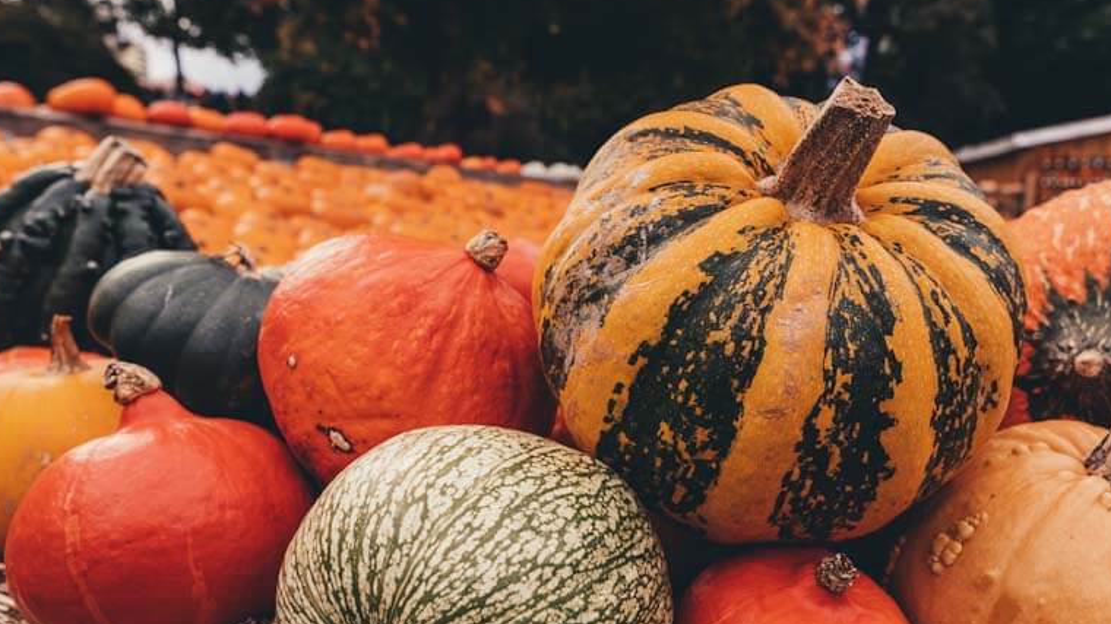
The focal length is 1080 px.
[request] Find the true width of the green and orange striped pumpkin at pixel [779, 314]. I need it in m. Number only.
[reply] 0.256
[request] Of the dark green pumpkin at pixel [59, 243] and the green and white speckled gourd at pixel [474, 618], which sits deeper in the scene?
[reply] dark green pumpkin
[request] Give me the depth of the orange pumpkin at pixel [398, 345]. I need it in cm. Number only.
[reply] 64.0
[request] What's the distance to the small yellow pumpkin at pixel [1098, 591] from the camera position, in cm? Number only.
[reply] 58.1
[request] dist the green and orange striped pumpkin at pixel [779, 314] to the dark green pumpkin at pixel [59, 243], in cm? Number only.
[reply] 69.0
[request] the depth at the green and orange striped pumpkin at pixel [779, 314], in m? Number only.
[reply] 0.544
